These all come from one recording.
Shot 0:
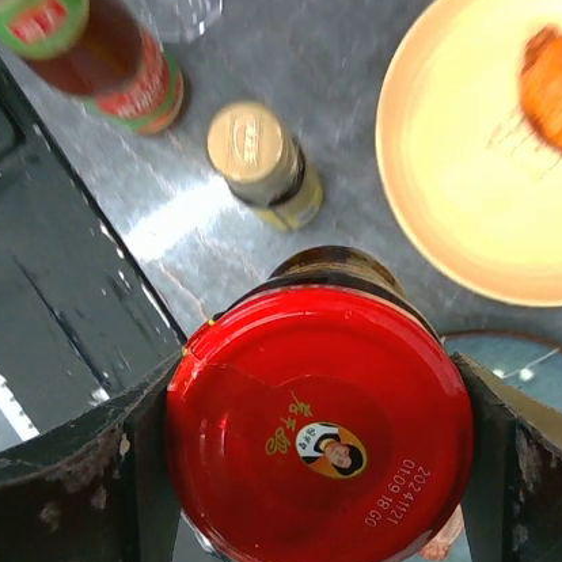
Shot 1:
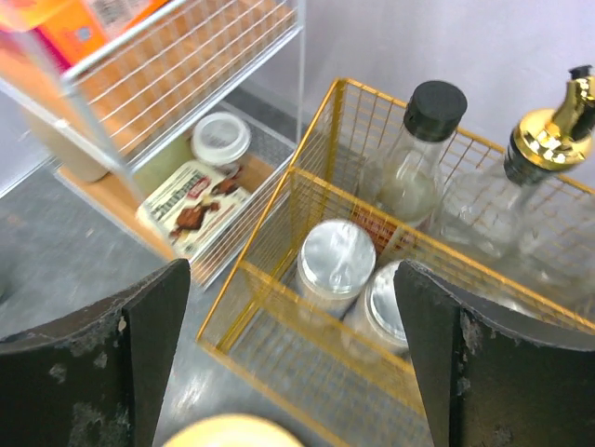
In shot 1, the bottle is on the right.
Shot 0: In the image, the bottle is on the left.
